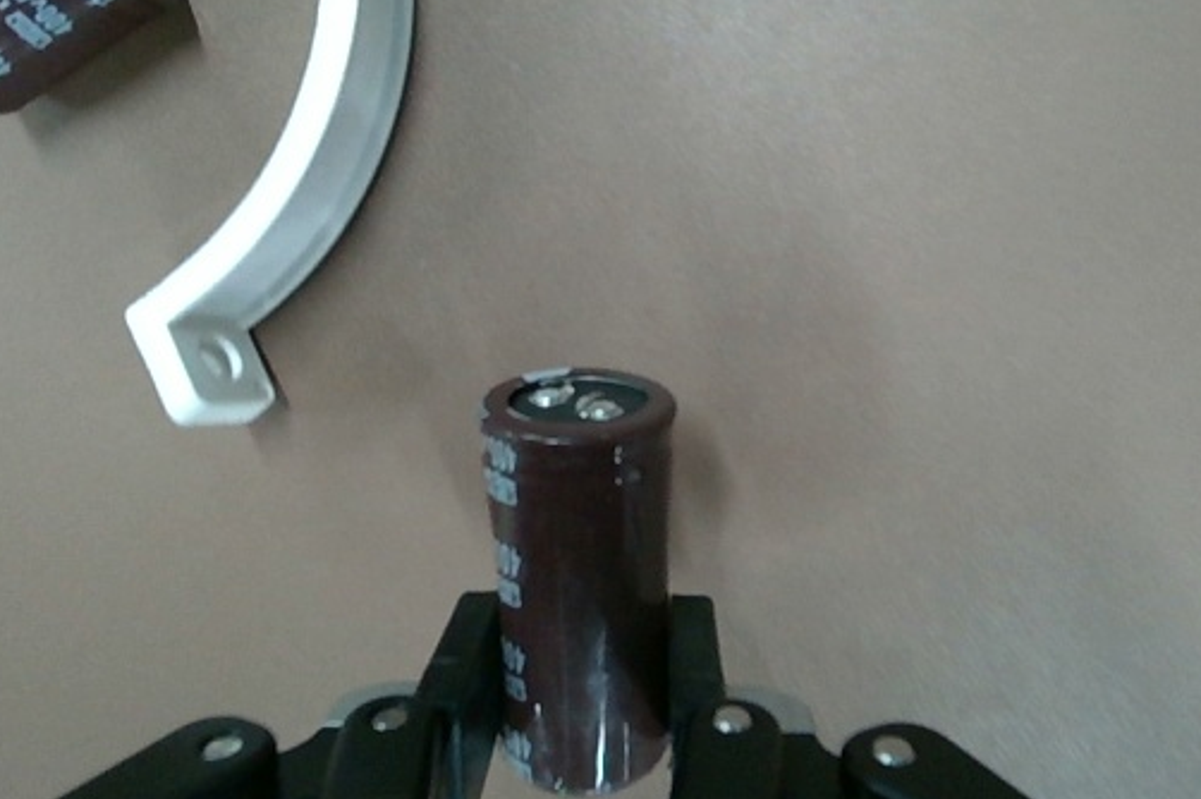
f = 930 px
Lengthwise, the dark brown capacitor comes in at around 6.6 cm.
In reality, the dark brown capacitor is 2.6 cm wide.
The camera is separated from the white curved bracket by 16.9 cm.
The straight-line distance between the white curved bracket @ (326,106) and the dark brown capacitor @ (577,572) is 9.6 cm.
